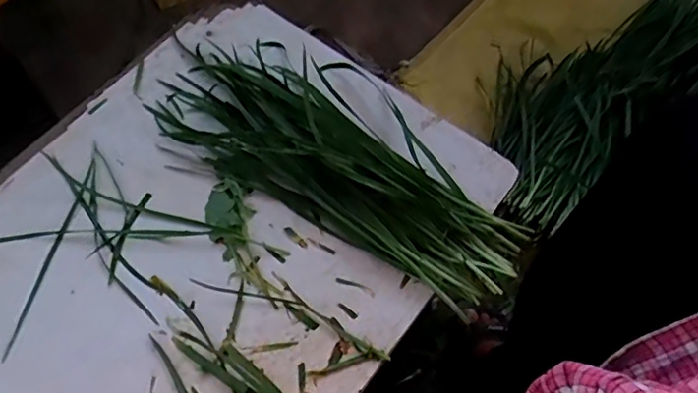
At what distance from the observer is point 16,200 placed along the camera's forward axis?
51.9 cm

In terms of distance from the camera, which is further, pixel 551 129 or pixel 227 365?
pixel 551 129

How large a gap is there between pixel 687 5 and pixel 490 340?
65.2cm

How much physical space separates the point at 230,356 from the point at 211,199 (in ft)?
0.478

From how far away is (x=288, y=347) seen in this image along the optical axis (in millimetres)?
469

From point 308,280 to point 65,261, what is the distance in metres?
0.216

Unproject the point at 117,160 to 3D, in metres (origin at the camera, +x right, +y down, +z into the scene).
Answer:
(-0.223, -0.035, 0.540)

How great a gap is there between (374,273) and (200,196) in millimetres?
178

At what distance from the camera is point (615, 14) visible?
94.2 cm

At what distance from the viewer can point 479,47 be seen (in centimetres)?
91.4

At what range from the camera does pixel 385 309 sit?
0.483 meters

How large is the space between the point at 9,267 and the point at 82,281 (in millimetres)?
68

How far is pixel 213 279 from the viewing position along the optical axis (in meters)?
0.489

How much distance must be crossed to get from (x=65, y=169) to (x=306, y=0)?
60.5 centimetres

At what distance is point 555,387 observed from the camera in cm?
28.4

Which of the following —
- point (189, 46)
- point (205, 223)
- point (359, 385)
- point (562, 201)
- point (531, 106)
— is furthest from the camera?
point (531, 106)

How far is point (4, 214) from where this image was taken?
515 millimetres

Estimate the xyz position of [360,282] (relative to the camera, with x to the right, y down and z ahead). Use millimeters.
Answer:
(10, 76, 493)

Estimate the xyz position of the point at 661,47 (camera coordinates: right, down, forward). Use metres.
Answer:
(0.461, -0.220, 0.827)

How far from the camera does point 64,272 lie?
1.615 feet

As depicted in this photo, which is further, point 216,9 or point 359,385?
point 216,9

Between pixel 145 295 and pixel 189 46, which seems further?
pixel 189 46

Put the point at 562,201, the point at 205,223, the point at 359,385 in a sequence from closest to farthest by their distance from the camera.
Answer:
the point at 359,385 < the point at 205,223 < the point at 562,201
